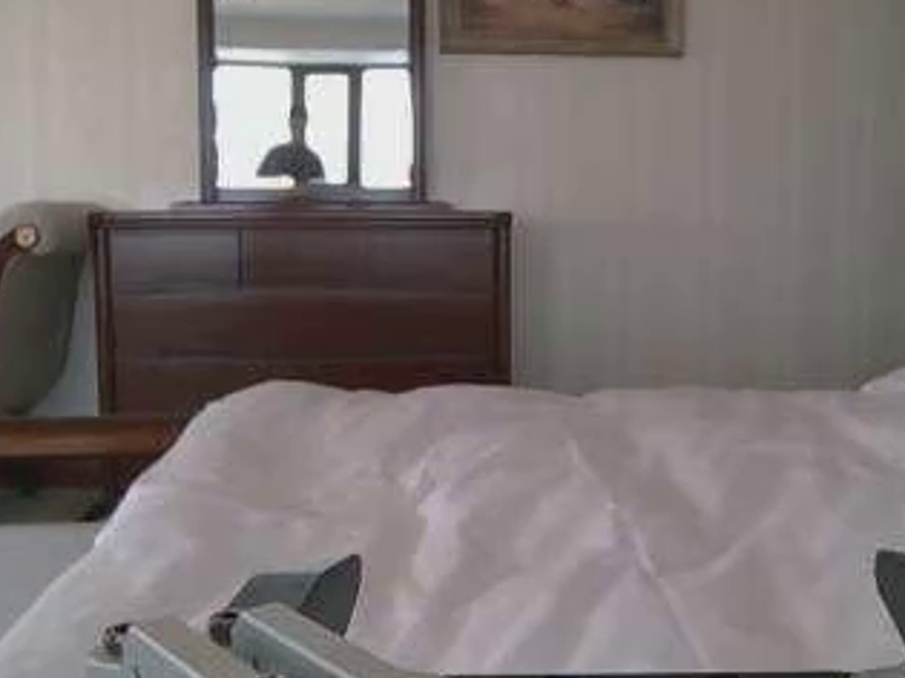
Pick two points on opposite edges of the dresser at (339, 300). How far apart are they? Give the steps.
True span ≈ 113.4 cm
Endpoints: (98, 314), (506, 292)
Span in pixels = √((506 − 98)² + (314 − 292)²) = 409 px
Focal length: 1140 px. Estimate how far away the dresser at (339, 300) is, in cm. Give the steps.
Distance = focal length × true span ÷ span in pixels = 1140 × 113.4 ÷ 409 = 316.1 cm
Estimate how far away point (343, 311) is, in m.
3.220
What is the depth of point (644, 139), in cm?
380.1
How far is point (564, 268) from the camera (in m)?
3.805
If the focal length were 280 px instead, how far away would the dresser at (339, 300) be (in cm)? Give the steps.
Distance = focal length × true span ÷ span in pixels = 280 × 113.4 ÷ 409 = 77.6 cm
